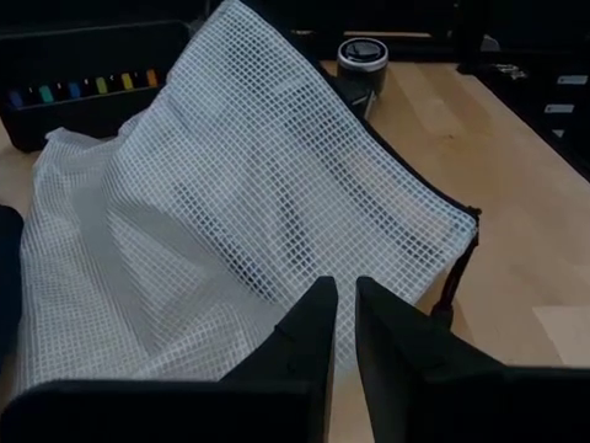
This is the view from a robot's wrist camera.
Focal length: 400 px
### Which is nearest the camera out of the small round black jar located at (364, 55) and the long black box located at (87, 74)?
Of the small round black jar located at (364, 55) and the long black box located at (87, 74), the shallower in depth is the long black box.

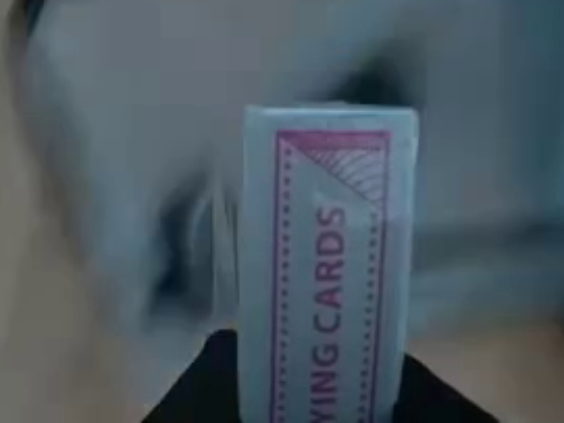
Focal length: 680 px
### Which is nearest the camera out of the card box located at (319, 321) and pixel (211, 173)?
Of the card box located at (319, 321) and pixel (211, 173), the shallower in depth is the card box located at (319, 321).

